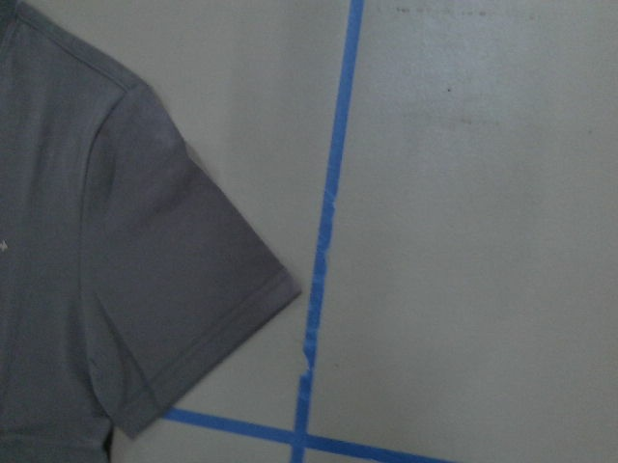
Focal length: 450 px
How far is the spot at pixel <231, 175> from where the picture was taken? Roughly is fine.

342 millimetres

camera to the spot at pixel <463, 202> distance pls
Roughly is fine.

317 millimetres

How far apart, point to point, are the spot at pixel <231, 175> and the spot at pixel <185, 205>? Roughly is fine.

43 millimetres

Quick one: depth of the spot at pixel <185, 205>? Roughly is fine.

345 millimetres

